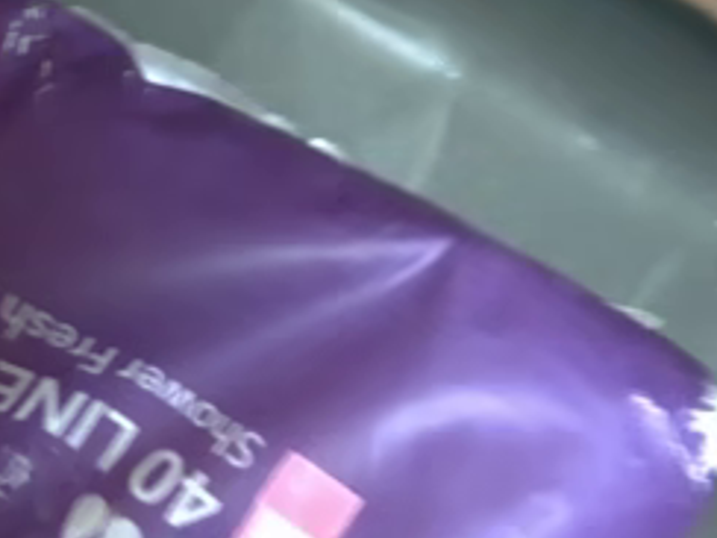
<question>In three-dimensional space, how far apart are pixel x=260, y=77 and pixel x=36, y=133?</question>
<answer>6.5 centimetres</answer>
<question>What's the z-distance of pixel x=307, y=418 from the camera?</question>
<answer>7.0 centimetres</answer>
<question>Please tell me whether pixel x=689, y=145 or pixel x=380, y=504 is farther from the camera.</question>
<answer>pixel x=689, y=145</answer>
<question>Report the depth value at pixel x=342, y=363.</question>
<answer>7.2 centimetres</answer>
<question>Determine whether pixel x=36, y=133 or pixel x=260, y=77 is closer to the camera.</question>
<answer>pixel x=36, y=133</answer>
